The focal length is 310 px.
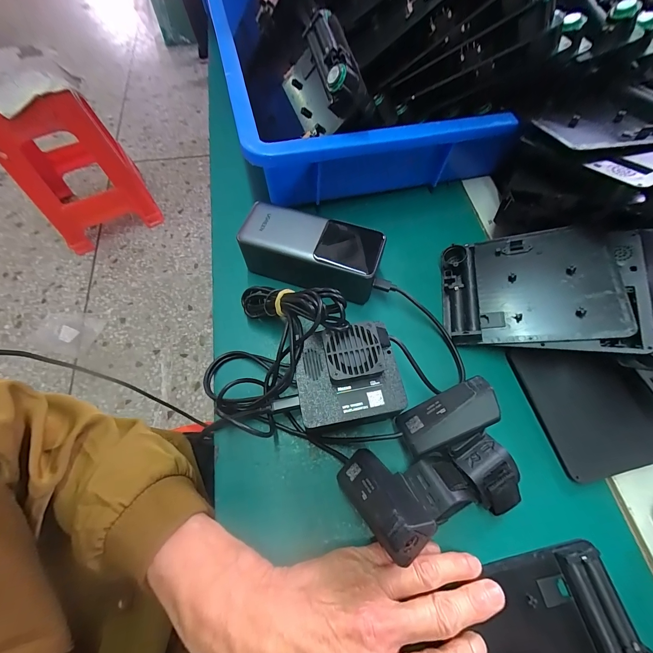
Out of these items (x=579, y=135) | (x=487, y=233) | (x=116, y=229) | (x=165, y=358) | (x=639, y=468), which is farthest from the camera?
(x=116, y=229)

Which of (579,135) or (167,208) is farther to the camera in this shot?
(167,208)

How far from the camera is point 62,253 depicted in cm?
127.1

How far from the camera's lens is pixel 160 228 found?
134.0 centimetres

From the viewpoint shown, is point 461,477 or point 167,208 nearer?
point 461,477

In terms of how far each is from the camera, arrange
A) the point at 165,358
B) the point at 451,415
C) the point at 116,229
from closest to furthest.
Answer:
the point at 451,415 < the point at 165,358 < the point at 116,229

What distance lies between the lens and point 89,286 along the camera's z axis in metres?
1.209

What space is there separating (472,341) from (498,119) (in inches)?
8.36

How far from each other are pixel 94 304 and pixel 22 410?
3.846 ft

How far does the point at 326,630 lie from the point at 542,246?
33.1 centimetres

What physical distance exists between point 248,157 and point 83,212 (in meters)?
1.304

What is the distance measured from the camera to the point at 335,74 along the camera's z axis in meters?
0.247

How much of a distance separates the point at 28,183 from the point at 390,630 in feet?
4.879

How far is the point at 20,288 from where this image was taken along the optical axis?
1204 millimetres

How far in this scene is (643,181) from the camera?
22.5 cm

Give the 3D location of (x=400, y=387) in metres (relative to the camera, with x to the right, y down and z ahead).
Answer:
(0.054, 0.044, 0.223)

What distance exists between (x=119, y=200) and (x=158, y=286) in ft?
1.178

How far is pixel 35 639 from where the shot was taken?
18.1 centimetres

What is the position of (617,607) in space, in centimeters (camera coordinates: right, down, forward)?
(18.4, 17.7, 19.5)

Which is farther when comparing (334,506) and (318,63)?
(318,63)

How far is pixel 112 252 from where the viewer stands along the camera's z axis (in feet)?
4.188

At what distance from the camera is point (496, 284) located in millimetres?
284

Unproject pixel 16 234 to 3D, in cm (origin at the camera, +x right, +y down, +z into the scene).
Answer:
(-132.3, -39.4, 131.4)
